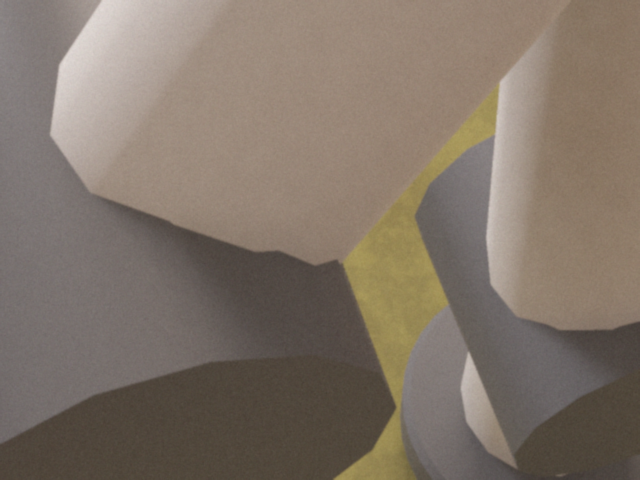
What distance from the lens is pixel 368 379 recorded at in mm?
281

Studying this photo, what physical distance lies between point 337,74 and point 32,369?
0.09 meters

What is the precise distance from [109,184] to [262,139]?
37mm

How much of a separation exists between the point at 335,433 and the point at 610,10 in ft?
0.42

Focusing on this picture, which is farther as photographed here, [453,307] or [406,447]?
[406,447]

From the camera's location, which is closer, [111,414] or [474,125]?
[111,414]

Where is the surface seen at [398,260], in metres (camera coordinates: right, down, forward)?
(0.045, 0.012, 0.705)

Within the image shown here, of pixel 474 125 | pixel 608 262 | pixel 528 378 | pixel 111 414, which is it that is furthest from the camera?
pixel 474 125

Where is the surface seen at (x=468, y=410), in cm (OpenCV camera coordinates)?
(7.3, 8.4, 60.7)

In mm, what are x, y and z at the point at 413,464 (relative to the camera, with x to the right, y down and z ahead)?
(47, 114, 629)

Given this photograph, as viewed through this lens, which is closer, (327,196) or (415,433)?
(327,196)

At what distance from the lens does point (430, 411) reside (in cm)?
62.0

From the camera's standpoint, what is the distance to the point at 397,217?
2.361ft

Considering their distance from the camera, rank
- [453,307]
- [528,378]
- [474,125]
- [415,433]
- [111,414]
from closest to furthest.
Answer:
1. [111,414]
2. [528,378]
3. [453,307]
4. [415,433]
5. [474,125]

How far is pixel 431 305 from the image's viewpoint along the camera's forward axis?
69.0 cm

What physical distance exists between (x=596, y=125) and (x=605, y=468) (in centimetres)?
29.3

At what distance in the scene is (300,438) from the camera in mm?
298

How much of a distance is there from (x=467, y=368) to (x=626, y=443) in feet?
0.31

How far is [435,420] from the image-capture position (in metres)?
0.62

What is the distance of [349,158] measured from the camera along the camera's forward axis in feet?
0.85

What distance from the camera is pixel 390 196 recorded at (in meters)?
0.28

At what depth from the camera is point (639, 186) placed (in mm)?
377
